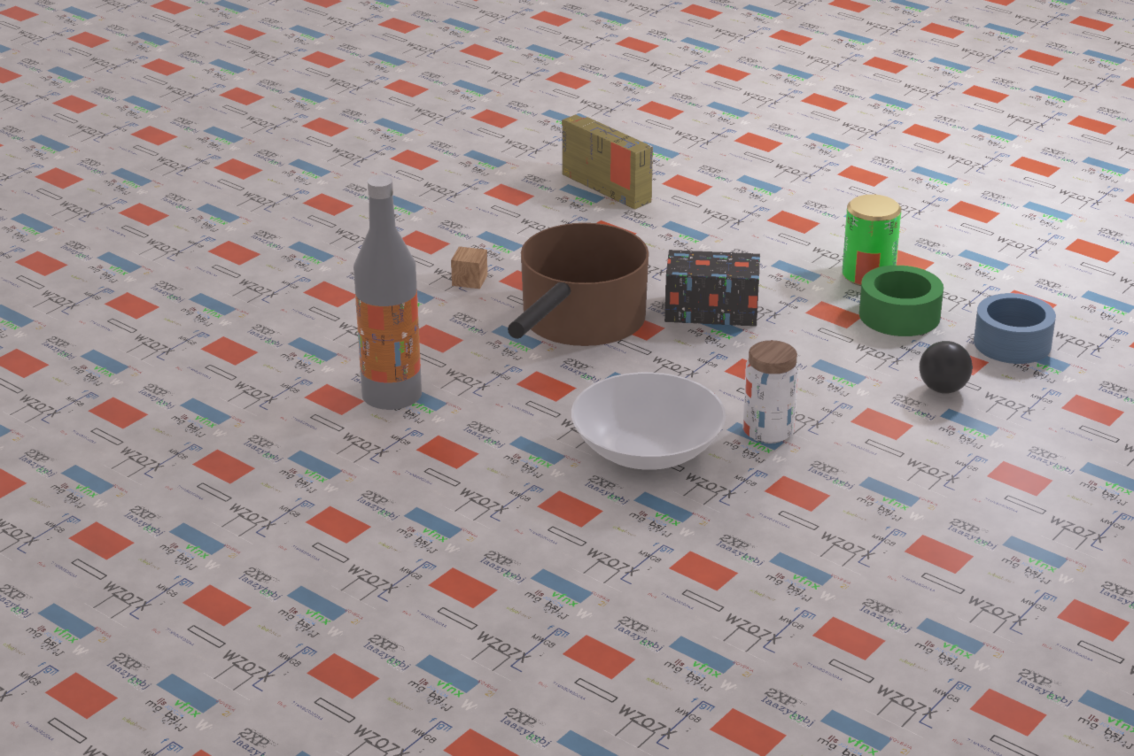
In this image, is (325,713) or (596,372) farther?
(596,372)

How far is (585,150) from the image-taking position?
3.095 m

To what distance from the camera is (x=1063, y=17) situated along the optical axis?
12.081ft

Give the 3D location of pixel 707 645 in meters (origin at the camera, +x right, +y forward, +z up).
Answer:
(0.149, 2.211, -0.285)

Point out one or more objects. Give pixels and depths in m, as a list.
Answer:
- box [607, 160]: 3.066 m

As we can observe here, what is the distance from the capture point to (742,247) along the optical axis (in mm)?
2962

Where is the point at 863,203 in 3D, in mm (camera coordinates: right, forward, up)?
(405, 2838, 239)

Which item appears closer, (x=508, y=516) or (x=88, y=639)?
(x=88, y=639)

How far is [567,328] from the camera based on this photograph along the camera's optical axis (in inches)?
107.17

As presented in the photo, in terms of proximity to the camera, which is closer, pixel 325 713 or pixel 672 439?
pixel 325 713

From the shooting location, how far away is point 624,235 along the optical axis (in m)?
2.808

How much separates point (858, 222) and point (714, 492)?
550mm

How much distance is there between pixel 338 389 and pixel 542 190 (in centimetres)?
61.0

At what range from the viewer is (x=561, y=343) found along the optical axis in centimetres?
273.8

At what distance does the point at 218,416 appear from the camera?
2591 millimetres

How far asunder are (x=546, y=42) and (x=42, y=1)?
3.064 ft

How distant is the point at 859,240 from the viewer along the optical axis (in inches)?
111.32

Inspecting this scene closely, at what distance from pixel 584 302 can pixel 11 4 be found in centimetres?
157.4
